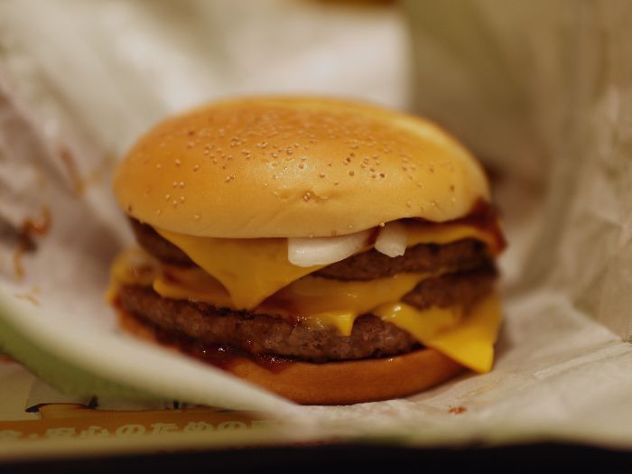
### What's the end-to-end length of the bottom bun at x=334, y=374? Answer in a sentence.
Physically, the bottom bun at x=334, y=374 is about 3.6 inches in length.

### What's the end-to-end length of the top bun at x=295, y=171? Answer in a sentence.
Physically, the top bun at x=295, y=171 is about 3.8 inches in length.

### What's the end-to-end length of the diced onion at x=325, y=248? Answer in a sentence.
Physically, the diced onion at x=325, y=248 is about 0.8 inches in length.

